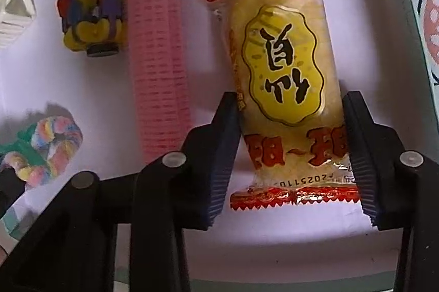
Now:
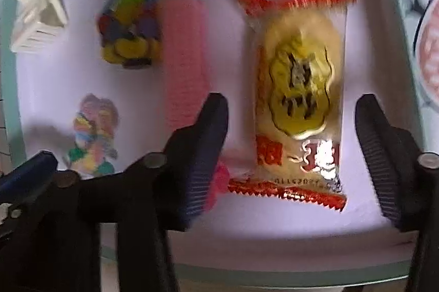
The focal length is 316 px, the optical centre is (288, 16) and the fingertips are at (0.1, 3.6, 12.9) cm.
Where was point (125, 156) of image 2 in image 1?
[96, 158]
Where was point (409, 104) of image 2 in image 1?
[418, 83]
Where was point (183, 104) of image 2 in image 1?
[150, 93]
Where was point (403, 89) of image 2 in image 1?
[410, 66]
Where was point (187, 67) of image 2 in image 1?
[156, 50]
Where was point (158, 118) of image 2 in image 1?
[126, 111]
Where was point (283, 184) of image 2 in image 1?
[292, 187]
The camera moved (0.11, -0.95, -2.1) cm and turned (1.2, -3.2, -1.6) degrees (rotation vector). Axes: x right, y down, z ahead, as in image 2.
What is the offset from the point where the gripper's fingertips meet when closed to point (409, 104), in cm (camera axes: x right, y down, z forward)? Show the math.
Same point in image 1: (418, 83)
Lens distortion: large, but it mostly cancels out here
Without the rotation = (418, 83) rotated by (-1.2, 3.2, 1.6) degrees = (438, 96)
Disparity in x = 438 - 409 = 29 px
Pixels from centre = 438 - 288 = 150 px
Depth = (focal length × move right - pixels from centre × move ahead) / disparity = (316 × 0.11 - 150 × (-2.1)) / 29 = (34.76 - (-315)) / 29 = 349.76 / 29 = 12.1 cm
Right of the camera ≈ 5.0 cm
Down from the camera ≈ 3.6 cm
Offset = (right, down, depth) - fingertips = (5.0, 3.6, 12.1) - (0.1, 3.6, 12.9) = (4.9, 0.0, -0.8) cm
Would closing now pinch that exact spot? maybe
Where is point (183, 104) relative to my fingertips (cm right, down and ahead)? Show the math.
Same point in image 1: (150, 93)
Lens distortion: too large to triangulate
Depth ≈ 14.0 cm
Right of the camera ≈ -5.0 cm
Down from the camera ≈ 4.2 cm
Offset = (right, down, depth) - fingertips = (-5.0, 4.2, 14.0) - (0.1, 3.6, 12.9) = (-5.1, 0.6, 1.1) cm
Would closing now pinch that exact spot? no
